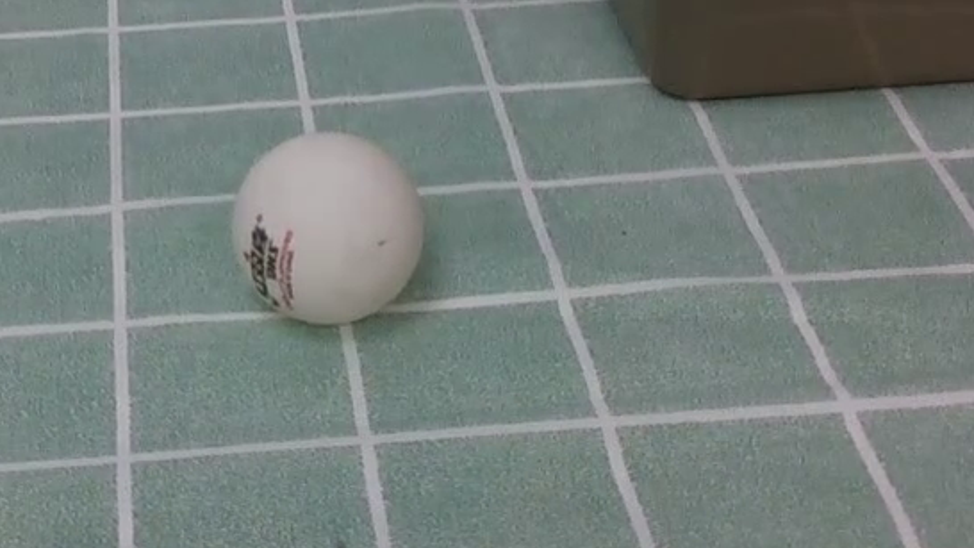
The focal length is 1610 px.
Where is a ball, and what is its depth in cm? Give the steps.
Location: (325, 202)
Opposite edges: (232, 228), (423, 228)
Span in pixels = 423 − 232 = 191 px
Actual span ≈ 3.8 cm
Depth = focal length × actual span / span in pixels = 1610 × 3.8 / 191 = 32.0 cm
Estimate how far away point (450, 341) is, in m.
0.34
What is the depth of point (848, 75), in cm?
39.3
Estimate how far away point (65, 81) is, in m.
0.41
